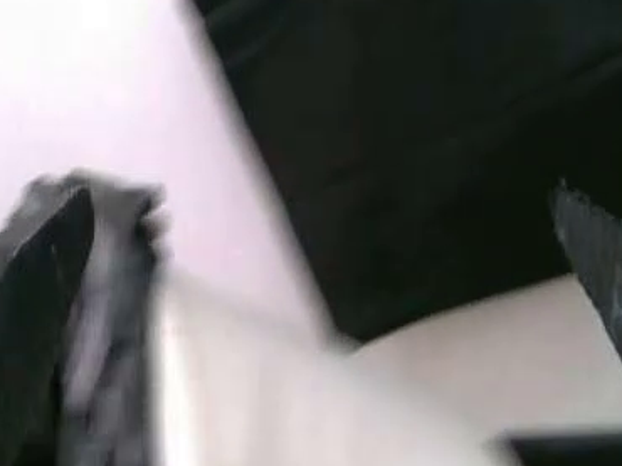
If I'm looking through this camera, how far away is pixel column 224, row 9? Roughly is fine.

36cm.

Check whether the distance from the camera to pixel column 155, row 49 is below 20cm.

No.

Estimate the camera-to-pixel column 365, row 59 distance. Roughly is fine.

35cm.

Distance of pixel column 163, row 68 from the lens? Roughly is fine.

45cm.

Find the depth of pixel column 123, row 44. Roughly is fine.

45cm.

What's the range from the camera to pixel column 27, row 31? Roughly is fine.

47cm.

